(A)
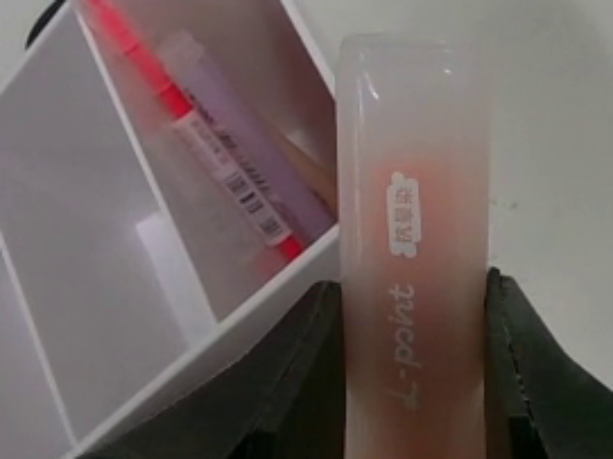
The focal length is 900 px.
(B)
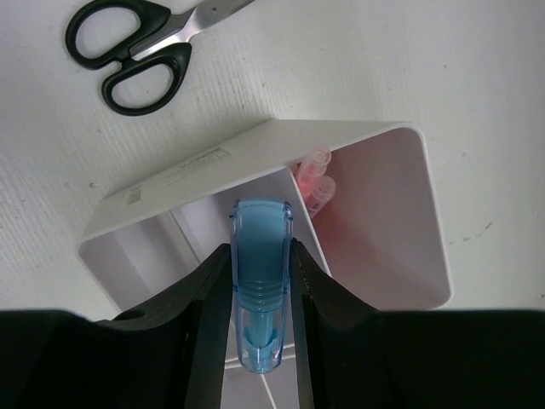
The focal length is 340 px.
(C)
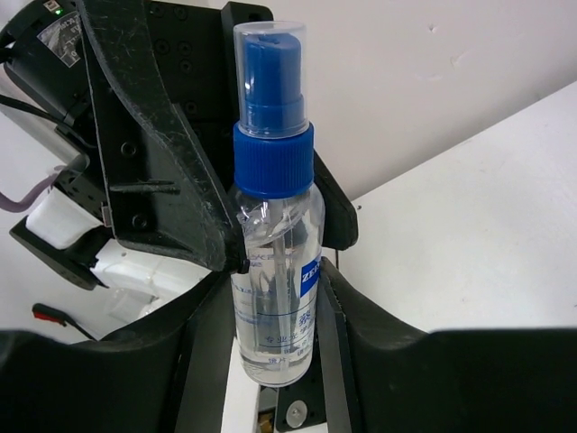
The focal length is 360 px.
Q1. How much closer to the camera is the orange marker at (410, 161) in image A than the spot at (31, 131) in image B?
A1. 5.6 cm

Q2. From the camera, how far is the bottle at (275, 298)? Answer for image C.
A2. ~11.4 cm

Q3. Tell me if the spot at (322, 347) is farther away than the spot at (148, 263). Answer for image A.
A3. No

